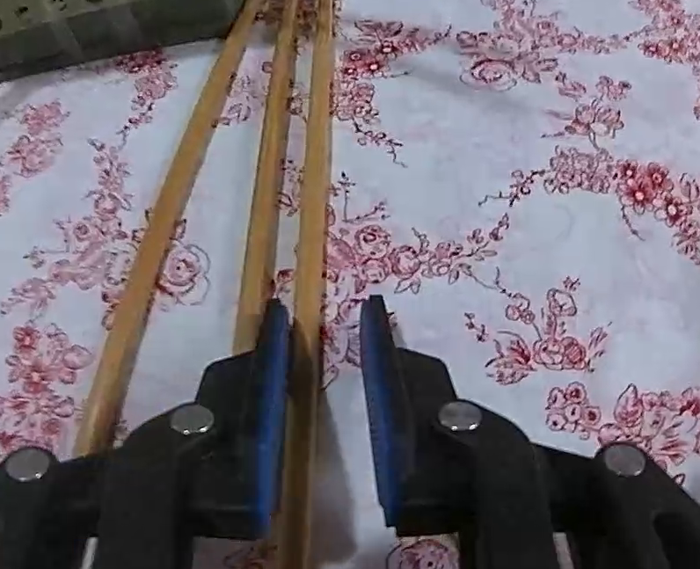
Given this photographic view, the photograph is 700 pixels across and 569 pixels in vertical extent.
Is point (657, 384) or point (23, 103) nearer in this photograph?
point (657, 384)

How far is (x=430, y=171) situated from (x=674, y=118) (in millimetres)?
91

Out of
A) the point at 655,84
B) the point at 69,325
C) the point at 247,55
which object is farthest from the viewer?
the point at 247,55

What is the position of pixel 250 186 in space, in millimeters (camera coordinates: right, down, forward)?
(-30, -29, 157)

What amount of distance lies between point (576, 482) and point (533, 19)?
17.6cm

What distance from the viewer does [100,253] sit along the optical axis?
0.150m

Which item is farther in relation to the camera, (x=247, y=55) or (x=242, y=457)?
(x=247, y=55)

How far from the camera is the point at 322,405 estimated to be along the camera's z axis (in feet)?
0.410

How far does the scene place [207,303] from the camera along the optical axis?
0.140 metres

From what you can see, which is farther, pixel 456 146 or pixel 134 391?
pixel 456 146

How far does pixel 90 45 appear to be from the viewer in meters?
0.192

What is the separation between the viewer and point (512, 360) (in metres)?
0.126

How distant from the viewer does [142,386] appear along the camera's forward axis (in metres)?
0.130

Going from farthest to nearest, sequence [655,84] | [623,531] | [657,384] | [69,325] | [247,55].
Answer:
1. [247,55]
2. [655,84]
3. [69,325]
4. [657,384]
5. [623,531]

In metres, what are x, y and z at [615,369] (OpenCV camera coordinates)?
(0.064, 0.023, 0.120)

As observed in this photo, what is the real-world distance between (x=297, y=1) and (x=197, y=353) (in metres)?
0.147

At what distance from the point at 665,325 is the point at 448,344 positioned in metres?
0.058

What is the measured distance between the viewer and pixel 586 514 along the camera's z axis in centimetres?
7.4

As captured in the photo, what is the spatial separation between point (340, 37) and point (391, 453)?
16.0cm

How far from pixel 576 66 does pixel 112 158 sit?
16.8 centimetres

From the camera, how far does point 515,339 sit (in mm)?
128

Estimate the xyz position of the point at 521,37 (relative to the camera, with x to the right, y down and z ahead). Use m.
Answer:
(0.066, -0.090, 0.180)

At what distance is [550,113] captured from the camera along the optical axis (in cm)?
16.1
